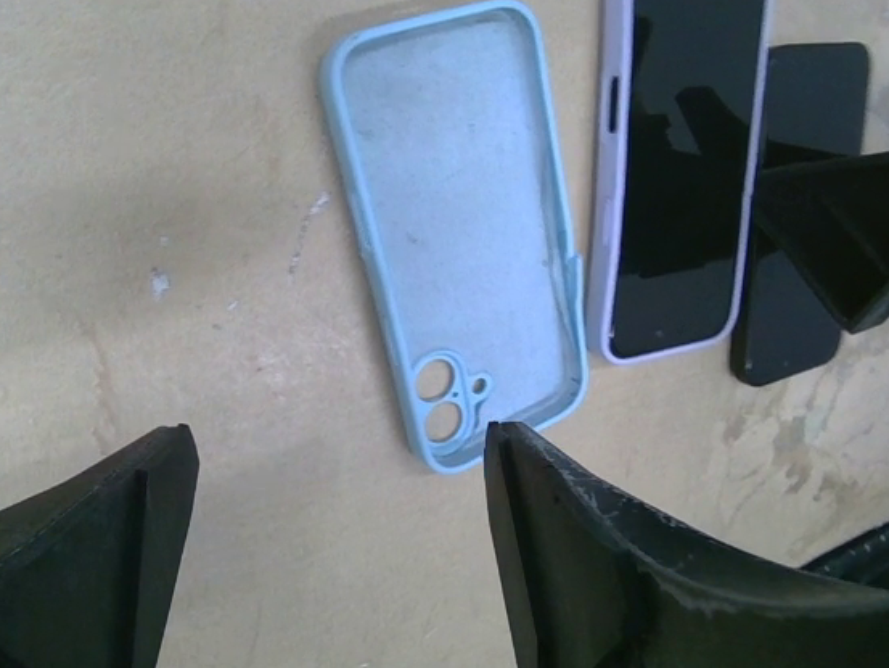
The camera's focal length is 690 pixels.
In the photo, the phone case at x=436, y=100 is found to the right of the gripper.
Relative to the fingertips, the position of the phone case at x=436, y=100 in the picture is higher.
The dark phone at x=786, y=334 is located 10.2 inches from the end effector's fingertips.
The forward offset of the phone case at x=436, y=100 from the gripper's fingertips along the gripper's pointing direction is 4.7 inches.
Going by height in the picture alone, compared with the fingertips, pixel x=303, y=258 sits higher.
